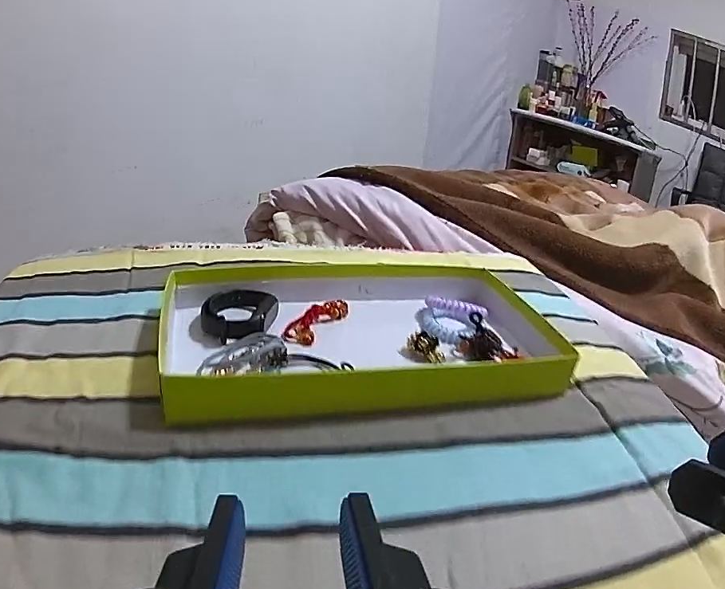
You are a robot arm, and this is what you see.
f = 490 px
Input: Farther one, pixel (201, 90) or pixel (215, 463)? Answer in a sentence.
Output: That would be pixel (201, 90).
Input: So how far away from us is pixel (277, 347) in this picture? Give it in inches. Round it. Tell me briefly.
Output: Around 13 inches.
Input: camera to pixel (12, 350) distance pls
Give it in inches. Round it. Tell me briefly.
Output: 12 inches, roughly.
Input: From the camera, how far is pixel (648, 288)? Give it in inches. Round it. Answer in a sentence.
Output: That's 28 inches.
Input: Depth of pixel (92, 328) from the viewer? Give it in inches. Round it. Tell me briefly.
Output: Roughly 13 inches from the viewpoint.
